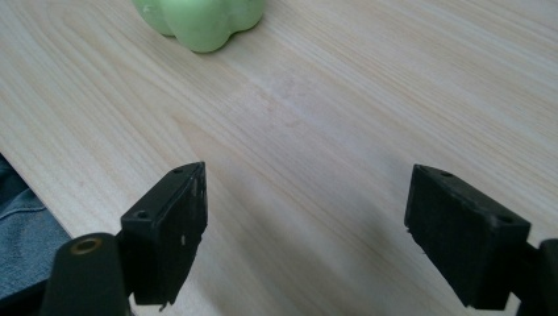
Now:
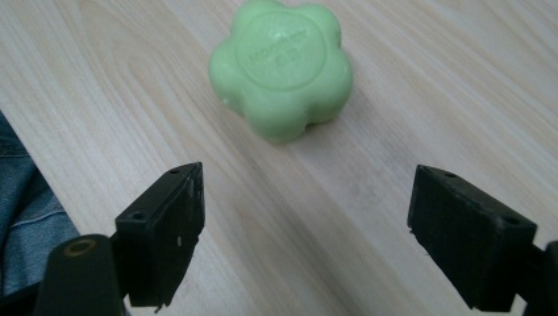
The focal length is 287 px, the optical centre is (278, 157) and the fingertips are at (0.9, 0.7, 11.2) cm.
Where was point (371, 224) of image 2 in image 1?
[311, 108]
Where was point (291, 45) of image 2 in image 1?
out of view
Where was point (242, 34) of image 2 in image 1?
out of view
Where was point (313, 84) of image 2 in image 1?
out of view
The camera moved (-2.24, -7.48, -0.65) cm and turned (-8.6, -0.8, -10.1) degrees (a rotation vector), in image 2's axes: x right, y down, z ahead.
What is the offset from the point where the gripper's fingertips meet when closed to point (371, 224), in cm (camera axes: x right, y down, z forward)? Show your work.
Same point in image 1: (311, 108)
Lens distortion: small
Without the rotation = (311, 108) rotated by (8.6, 0.8, 10.1) degrees = (329, 70)
Parallax in y = 70 - 224 = -154 px
Pixels from centre = 70 - 157 = -87 px
Depth = (focal length * move down - pixels from centre * move ahead) / parallax = (287 * (-7.48) - (-87) * (-0.65)) / (-154) = (-2146.76 - 56.55) / (-154) = -2203.31 / (-154) = 14.3 cm
Right of the camera = (x - centre x) * depth / focal length = (371 - 278) * 14.3 / 287 = 4.6 cm
Down from the camera = (y - centre y) * depth / focal length = (224 - 157) * 14.3 / 287 = 3.3 cm
Offset = (right, down, depth) - fingertips = (4.6, 3.3, 14.3) - (0.9, 0.7, 11.2) = (3.7, 2.6, 3.1) cm
If I closed now, would that point be between the fingertips? no
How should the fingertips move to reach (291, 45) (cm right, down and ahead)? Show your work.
Same point in image 1: out of view, so can't triangulate
Estimated depth: about 12.0 cm
Right of the camera = (x - centre x) * depth / focal length = (291 - 278) * 12.0 / 287 = 0.5 cm
Down from the camera = (y - centre y) * depth / focal length = (45 - 157) * 12.0 / 287 = -4.7 cm
Offset = (right, down, depth) - fingertips = (0.5, -4.7, 12.0) - (0.9, 0.7, 11.2) = (-0.4, -5.4, 0.8) cm
If I closed now, would that point be between the fingertips? no
